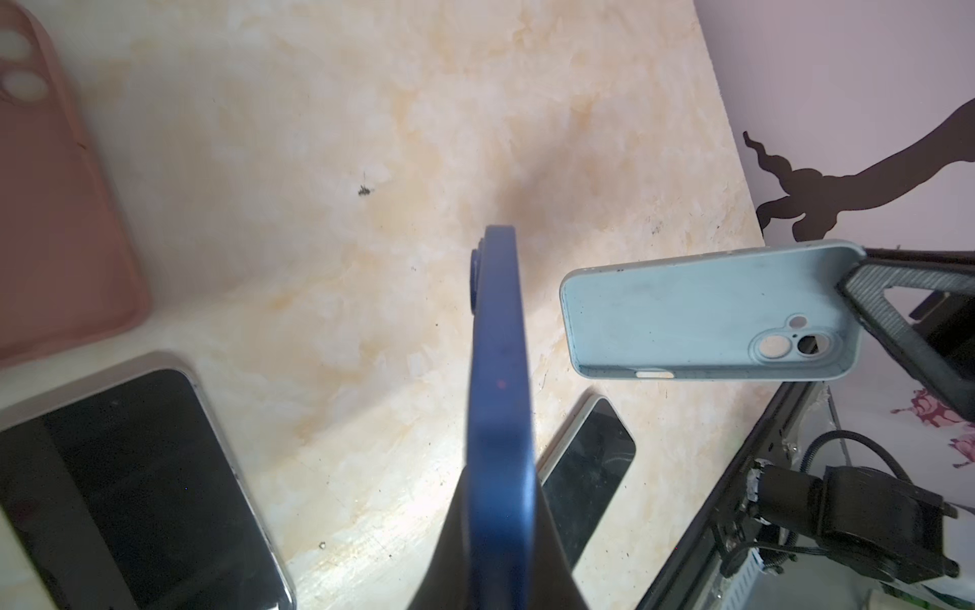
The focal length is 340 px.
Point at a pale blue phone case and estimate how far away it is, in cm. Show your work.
Position in the image: (722, 314)
Opposite edges: (710, 253), (724, 379)
Apparent size = sqrt((724 - 710)^2 + (379 - 253)^2) = 127 px
Real size ≈ 7.7 cm
Distance from the camera = focal length * real size / apparent size = 340 * 7.7 / 127 = 20.6 cm
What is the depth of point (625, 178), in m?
0.38
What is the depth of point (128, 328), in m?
0.17
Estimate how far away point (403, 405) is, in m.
0.23
